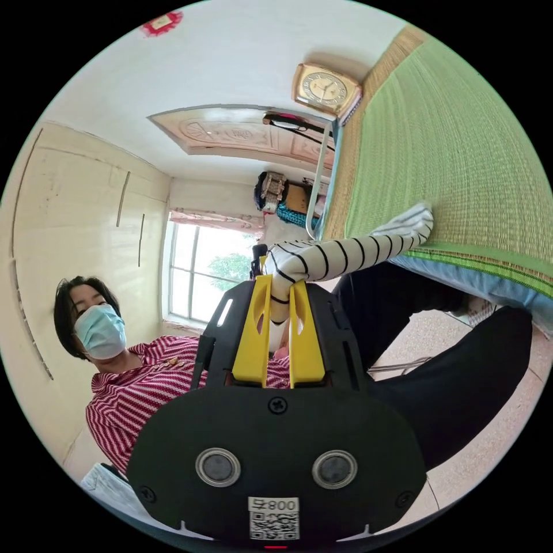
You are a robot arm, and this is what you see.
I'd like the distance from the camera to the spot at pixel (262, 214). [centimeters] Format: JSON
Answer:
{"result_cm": 244.0}
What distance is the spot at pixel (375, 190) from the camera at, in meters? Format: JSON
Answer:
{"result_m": 0.360}
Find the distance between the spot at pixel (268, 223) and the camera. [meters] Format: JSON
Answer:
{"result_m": 2.474}
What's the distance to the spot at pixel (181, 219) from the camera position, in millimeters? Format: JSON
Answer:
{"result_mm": 2370}
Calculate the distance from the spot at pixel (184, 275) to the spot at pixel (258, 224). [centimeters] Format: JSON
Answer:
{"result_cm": 179.3}
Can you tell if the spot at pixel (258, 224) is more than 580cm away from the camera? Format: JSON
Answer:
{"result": false}
